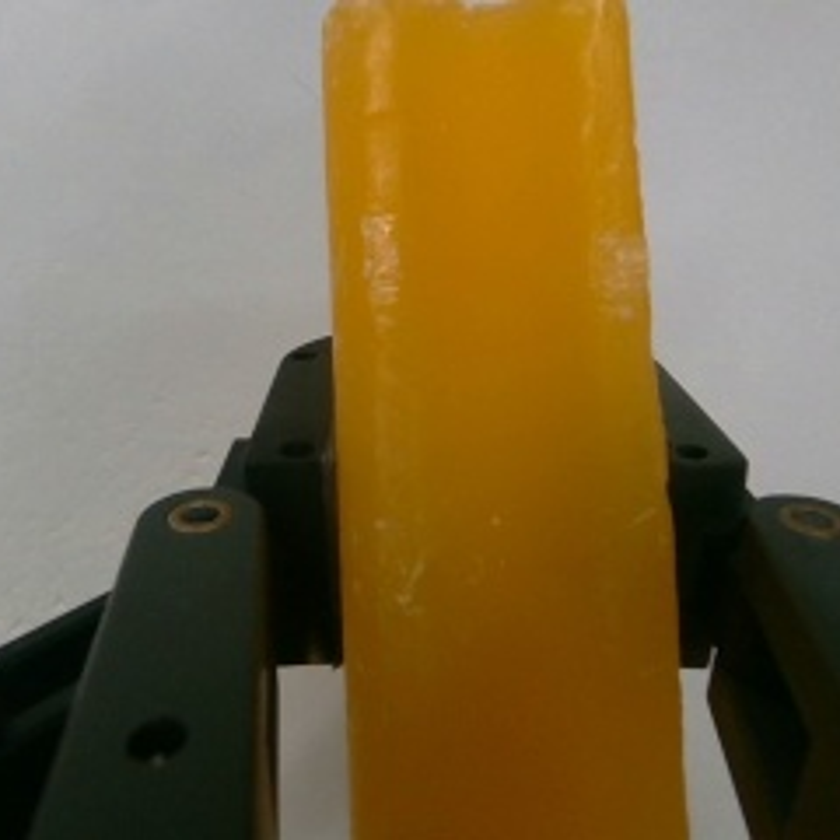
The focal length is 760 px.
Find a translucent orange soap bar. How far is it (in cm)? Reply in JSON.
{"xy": [509, 579], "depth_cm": 7.4}
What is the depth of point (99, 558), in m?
0.157
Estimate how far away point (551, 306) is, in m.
0.077
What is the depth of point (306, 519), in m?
0.083
